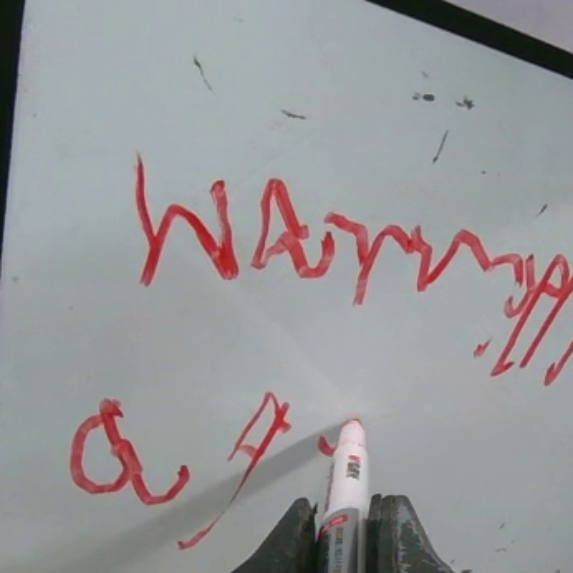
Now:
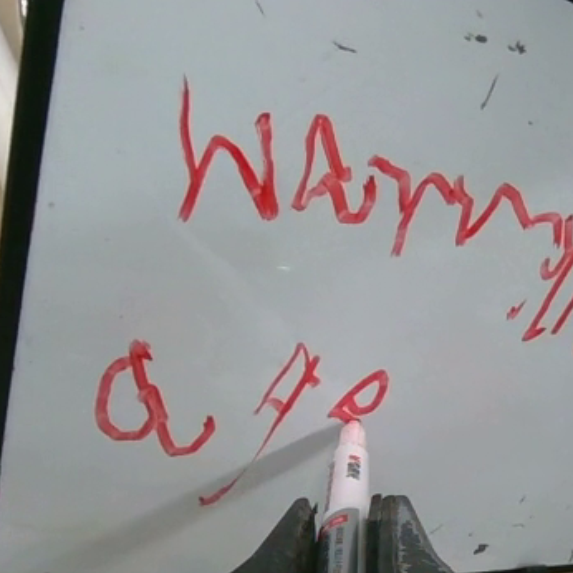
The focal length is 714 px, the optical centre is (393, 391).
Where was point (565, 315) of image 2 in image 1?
[533, 349]
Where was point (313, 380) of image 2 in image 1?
[284, 425]
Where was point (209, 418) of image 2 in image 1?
[183, 467]
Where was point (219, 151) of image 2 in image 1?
[176, 219]
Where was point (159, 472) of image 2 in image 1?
[137, 521]
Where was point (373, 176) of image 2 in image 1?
[330, 232]
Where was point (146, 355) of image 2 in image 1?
[117, 412]
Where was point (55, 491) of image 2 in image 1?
[35, 544]
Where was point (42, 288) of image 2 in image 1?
[11, 357]
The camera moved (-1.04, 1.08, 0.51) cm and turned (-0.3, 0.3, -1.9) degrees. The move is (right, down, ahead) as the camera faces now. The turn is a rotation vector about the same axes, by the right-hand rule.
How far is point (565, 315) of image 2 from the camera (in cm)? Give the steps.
In image 1: (533, 349)
Lens distortion: small
With the camera's turn undone = (533, 349) rotated by (0.3, -0.3, 1.9) degrees = (531, 350)
Shift in y = 350 - 315 = 35 px
Pixels from centre = 350 - 391 = -41 px
Depth = (focal length * move down - pixels from centre * move ahead) / shift = (714 * 1.08 - (-41) * 0.51) / 35 = (771.12 - (-20.91)) / 35 = 792.03 / 35 = 22.6 cm
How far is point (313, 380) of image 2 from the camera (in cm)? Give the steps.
In image 1: (284, 425)
Lens distortion: small
With the camera's turn undone = (284, 425) rotated by (0.3, -0.3, 1.9) degrees = (279, 418)
Shift in y = 418 - 380 = 38 px
Pixels from centre = 418 - 391 = 27 px
Depth = (focal length * move down - pixels from centre * move ahead) / shift = (714 * 1.08 - 27 * 0.51) / 38 = (771.12 - 13.77) / 38 = 757.35 / 38 = 19.9 cm
